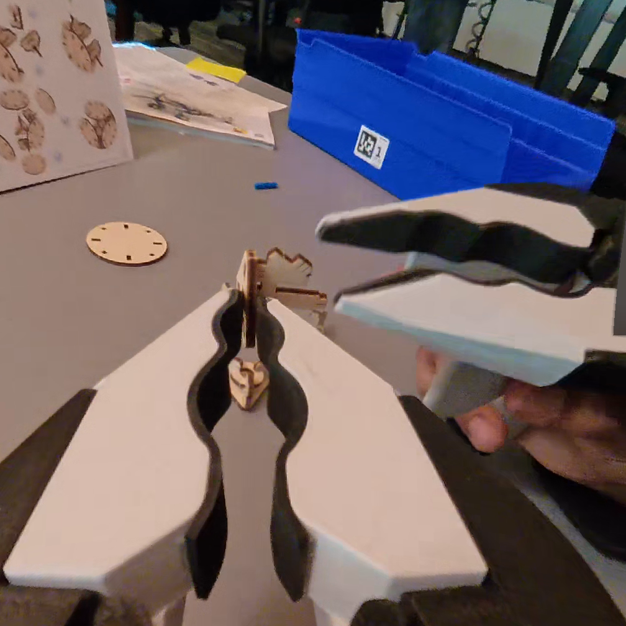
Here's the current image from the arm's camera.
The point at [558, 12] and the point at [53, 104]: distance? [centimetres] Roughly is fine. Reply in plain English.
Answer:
Taking depth into account, the point at [558, 12] and the point at [53, 104] are 149 centimetres apart.
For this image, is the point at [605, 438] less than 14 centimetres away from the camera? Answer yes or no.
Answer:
no
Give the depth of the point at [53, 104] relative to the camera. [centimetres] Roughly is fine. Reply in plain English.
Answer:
The camera sees the point at [53, 104] at a depth of 37 centimetres.
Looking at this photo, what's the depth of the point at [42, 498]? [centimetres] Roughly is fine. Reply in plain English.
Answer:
The depth of the point at [42, 498] is 7 centimetres.
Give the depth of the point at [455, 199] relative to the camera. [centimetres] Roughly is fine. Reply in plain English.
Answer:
The point at [455, 199] lies at roughly 17 centimetres from the camera.
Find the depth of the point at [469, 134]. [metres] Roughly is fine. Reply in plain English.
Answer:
The range from the camera to the point at [469, 134] is 0.45 metres.
